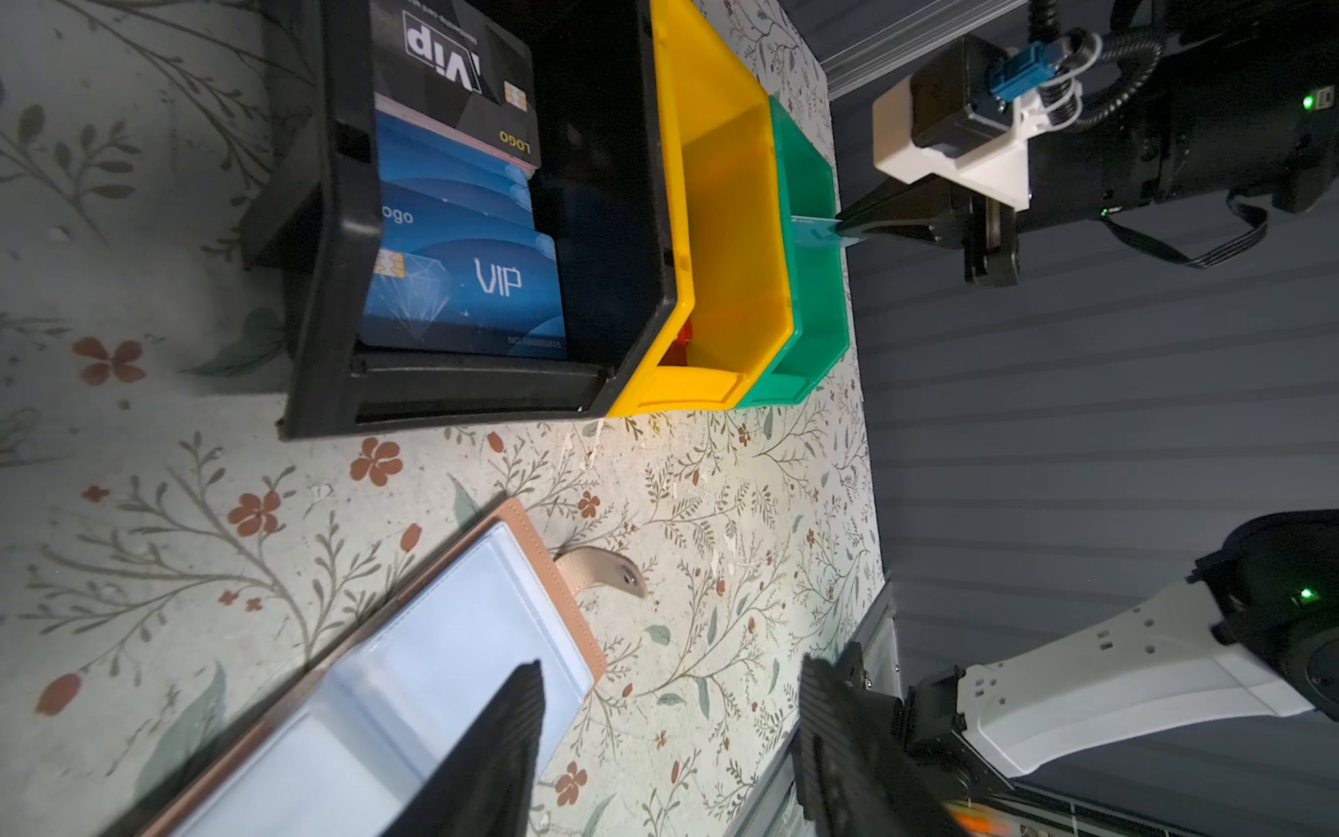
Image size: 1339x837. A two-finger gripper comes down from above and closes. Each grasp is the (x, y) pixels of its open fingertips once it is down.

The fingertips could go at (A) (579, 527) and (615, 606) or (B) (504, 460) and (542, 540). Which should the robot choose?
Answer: A

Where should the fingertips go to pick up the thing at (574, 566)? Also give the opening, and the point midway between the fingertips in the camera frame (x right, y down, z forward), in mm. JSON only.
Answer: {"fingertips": [[559, 617], [628, 529]], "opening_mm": 55, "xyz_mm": [-35, 68, 227]}

